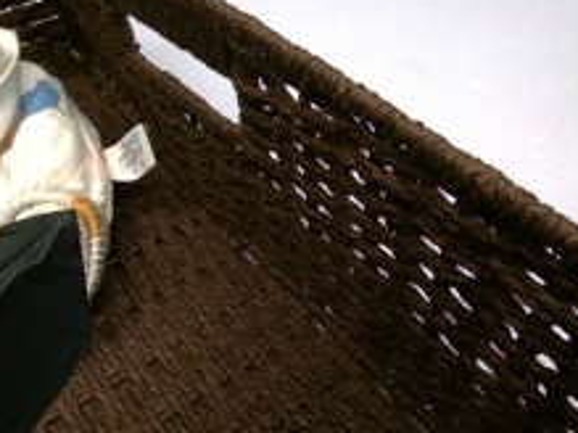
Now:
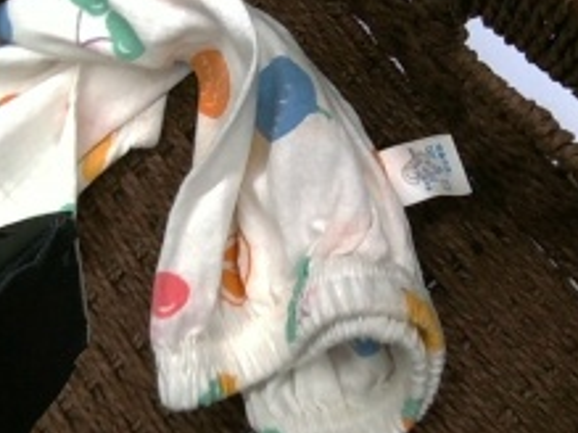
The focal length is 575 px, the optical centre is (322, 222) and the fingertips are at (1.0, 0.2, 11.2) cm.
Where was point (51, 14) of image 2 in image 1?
out of view
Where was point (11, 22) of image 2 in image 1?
out of view
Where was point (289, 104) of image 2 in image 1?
[37, 102]
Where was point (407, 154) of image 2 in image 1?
[121, 148]
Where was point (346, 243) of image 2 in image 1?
[53, 181]
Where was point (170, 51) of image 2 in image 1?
out of view
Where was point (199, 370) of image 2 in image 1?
out of view
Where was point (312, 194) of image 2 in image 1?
[38, 153]
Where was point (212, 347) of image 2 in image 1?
out of view
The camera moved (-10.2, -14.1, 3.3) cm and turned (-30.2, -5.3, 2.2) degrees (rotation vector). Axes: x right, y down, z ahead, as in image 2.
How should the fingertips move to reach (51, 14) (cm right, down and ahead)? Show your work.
In image 1: out of view, so can't triangulate
Estimated depth ≈ 18.0 cm
Right of the camera = (x - centre x) · depth / focal length = (51 - 322) · 18.0 / 575 = -8.5 cm
Down from the camera = (y - centre y) · depth / focal length = (14 - 222) · 18.0 / 575 = -6.5 cm
Offset = (right, down, depth) - fingertips = (-8.5, -6.5, 18.0) - (1.0, 0.2, 11.2) = (-9.5, -6.7, 6.8) cm
Between the fingers? no
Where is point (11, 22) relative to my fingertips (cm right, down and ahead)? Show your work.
In image 1: out of view, so can't triangulate
Estimated depth ≈ 18.7 cm
Right of the camera = (x - centre x) · depth / focal length = (11 - 322) · 18.7 / 575 = -10.1 cm
Down from the camera = (y - centre y) · depth / focal length = (22 - 222) · 18.7 / 575 = -6.5 cm
Offset = (right, down, depth) - fingertips = (-10.1, -6.5, 18.7) - (1.0, 0.2, 11.2) = (-11.1, -6.7, 7.5) cm
Between the fingers? no
